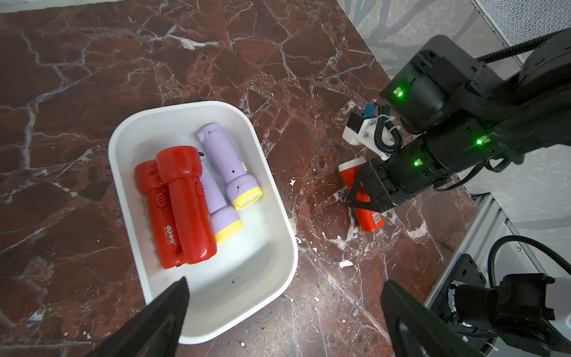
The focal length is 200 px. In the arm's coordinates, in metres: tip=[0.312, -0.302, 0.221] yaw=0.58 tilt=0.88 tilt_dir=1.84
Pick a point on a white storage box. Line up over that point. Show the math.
White storage box: at (246, 294)
Spot straight below the gripper: (233, 269)
Error right in the image ≈ 0.017 m
Error up in the image ≈ -0.027 m
Image right, in the arm's axes = (cos(yaw), sin(yaw)) = (cos(0.58), sin(0.58)) = (0.836, 0.548)
Image up, in the arm's axes = (-sin(yaw), cos(yaw)) = (-0.548, 0.836)
Move = error right × image right + error up × image up = 0.017 × (0.836, 0.548) + (-0.027) × (-0.548, 0.836) = (0.029, -0.013) m
New position = tip + move = (0.312, -0.302) + (0.029, -0.013) = (0.341, -0.315) m
Distance to move = √(0.029² + (-0.013)²) = 0.032 m
Lined up before moving (within 0.02 m)? 0.032 ≥ 0.02, so no
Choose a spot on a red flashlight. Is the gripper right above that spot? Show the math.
Red flashlight: at (369, 218)
Spot straight below the gripper: (233, 269)
Error right in the image ≈ 0.215 m
Error up in the image ≈ 0.071 m
Image right, in the arm's axes = (cos(yaw), sin(yaw)) = (cos(0.58), sin(0.58)) = (0.836, 0.548)
Image up, in the arm's axes = (-sin(yaw), cos(yaw)) = (-0.548, 0.836)
Move = error right × image right + error up × image up = 0.215 × (0.836, 0.548) + 0.071 × (-0.548, 0.836) = (0.141, 0.177) m
New position = tip + move = (0.312, -0.302) + (0.141, 0.177) = (0.453, -0.125) m
Distance to move = √(0.141² + 0.177²) = 0.226 m
Lined up (within 0.02 m)? 0.226 ≥ 0.02, so no
